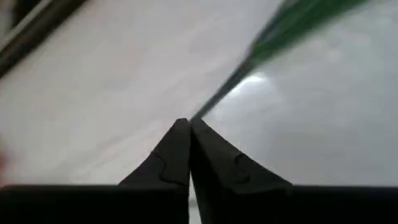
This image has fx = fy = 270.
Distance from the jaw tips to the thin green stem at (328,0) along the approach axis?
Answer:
around 102 mm
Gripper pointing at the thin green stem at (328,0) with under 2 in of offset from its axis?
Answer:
no
